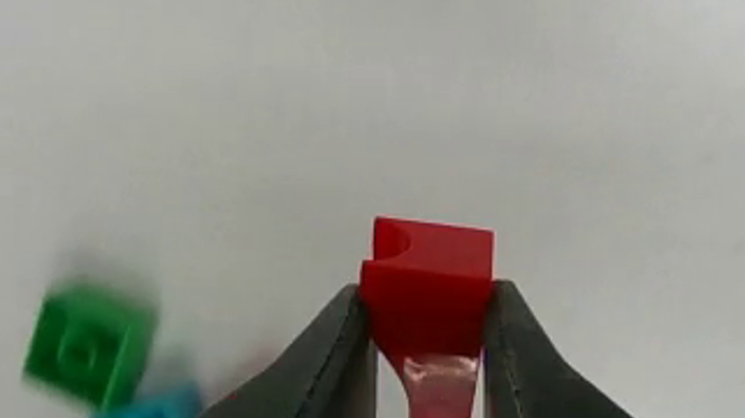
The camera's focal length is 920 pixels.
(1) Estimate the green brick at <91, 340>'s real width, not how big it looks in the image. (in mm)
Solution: 39mm.
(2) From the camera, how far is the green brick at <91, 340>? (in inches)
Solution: 12.0in.
